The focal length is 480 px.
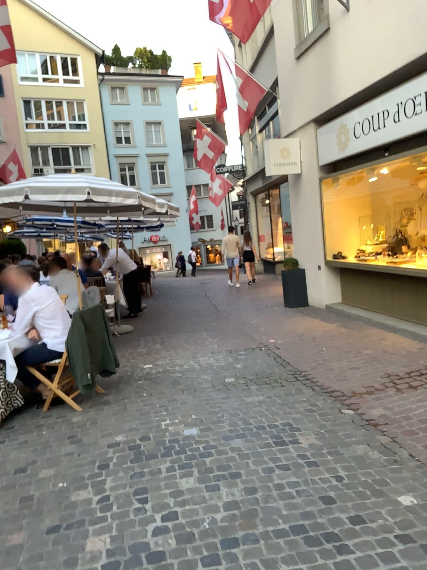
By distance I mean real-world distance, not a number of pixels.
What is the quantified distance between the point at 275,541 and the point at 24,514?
1.39 metres

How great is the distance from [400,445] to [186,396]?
6.14 ft

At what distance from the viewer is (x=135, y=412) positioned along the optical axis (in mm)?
4016

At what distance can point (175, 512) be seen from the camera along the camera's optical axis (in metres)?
2.50

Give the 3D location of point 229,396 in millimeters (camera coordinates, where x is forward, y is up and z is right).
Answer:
(4246, -1049, 148)

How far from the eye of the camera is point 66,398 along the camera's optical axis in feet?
13.5

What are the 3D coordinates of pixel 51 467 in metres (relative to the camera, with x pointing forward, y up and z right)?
(3.16, -1.25, -1.07)

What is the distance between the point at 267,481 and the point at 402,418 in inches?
53.7

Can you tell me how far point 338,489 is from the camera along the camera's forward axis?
2625 millimetres

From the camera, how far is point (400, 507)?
8.02ft

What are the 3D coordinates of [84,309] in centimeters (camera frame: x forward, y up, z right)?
(438, -28, -118)

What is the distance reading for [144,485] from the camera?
278 cm

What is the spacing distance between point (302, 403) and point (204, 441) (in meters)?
1.06

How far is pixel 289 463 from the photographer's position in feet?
9.68

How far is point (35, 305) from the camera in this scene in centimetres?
432

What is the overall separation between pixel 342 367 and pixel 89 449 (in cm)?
263

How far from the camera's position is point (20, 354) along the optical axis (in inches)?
165
